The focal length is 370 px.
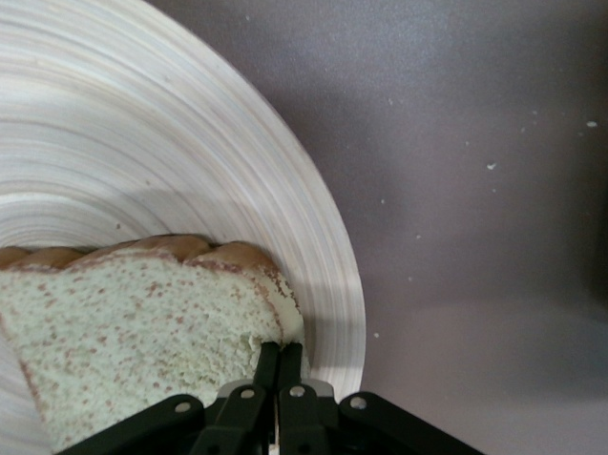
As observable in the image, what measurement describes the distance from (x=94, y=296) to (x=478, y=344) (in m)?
0.20

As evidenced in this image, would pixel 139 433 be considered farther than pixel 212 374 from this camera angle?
No

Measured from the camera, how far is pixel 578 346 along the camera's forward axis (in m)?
0.21

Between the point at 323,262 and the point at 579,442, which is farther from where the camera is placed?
the point at 579,442

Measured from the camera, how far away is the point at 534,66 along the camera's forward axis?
159mm

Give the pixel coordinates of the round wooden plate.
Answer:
[141,141]

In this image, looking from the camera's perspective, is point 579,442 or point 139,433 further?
point 579,442

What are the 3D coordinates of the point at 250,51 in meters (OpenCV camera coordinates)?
(-0.022, -0.074, 0.155)

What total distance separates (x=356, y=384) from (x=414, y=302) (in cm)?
5.7

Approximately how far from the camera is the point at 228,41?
0.506 ft

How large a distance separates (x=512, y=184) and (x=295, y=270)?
4.48 inches

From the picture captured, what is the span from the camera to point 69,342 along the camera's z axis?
16.5 centimetres

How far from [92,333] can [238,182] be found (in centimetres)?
9.7

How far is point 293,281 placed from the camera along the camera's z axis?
0.529 ft

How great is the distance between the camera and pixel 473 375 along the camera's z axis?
0.726 ft

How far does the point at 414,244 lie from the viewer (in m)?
0.19

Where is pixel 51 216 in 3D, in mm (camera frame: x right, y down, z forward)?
(-116, -5, 169)

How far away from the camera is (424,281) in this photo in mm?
197
